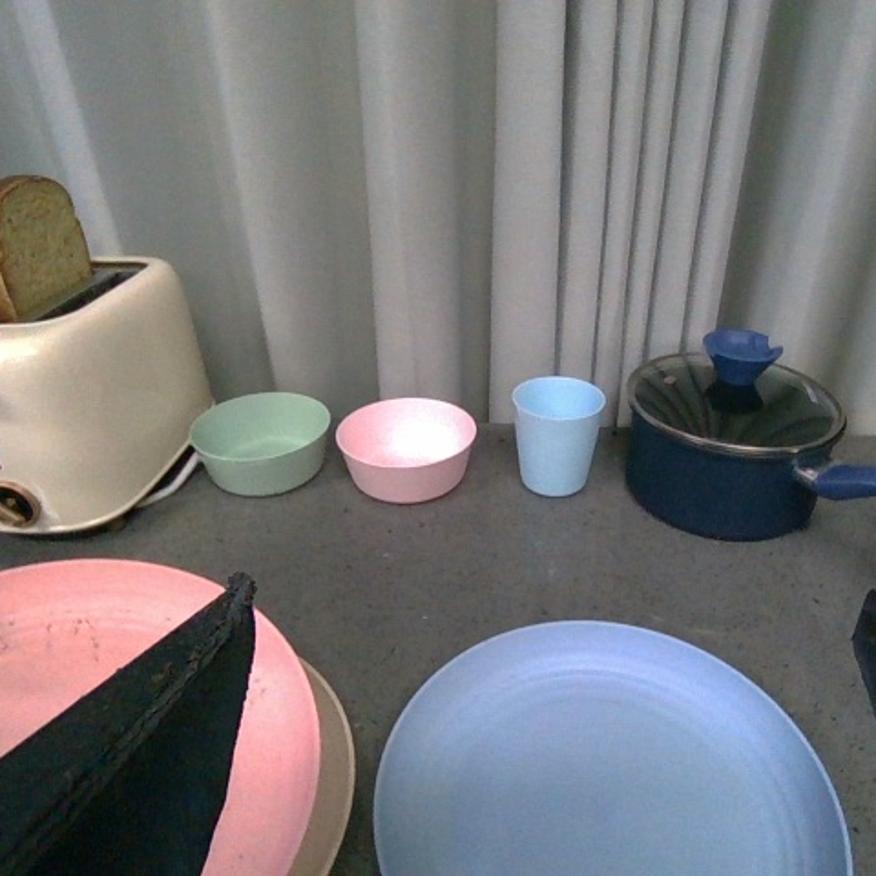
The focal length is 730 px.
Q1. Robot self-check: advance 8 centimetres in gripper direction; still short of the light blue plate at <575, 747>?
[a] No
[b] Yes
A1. b

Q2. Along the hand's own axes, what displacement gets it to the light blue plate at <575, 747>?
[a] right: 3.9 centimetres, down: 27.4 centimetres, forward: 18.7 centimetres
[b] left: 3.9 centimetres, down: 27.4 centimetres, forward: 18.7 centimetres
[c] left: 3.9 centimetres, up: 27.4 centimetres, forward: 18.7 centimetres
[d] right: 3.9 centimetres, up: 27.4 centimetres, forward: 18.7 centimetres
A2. a

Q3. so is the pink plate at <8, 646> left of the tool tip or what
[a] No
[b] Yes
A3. b

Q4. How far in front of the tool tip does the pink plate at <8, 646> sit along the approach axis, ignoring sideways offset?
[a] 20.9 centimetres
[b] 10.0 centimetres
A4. a

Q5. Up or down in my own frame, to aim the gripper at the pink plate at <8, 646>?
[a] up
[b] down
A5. b

